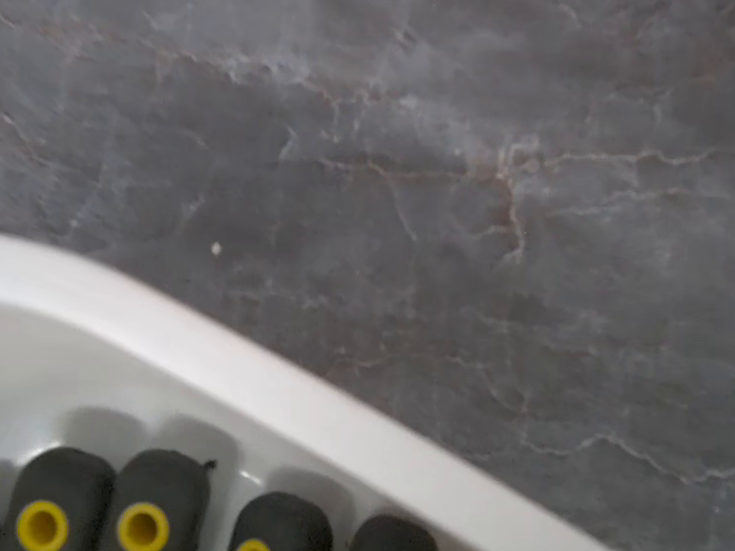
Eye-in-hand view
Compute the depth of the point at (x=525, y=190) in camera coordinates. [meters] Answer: Approximately 0.130 meters
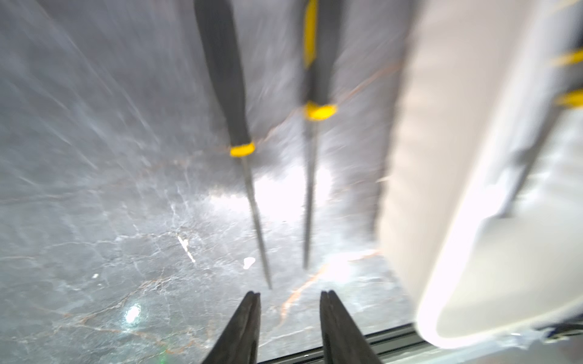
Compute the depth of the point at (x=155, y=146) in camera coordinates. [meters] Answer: Approximately 0.106 meters
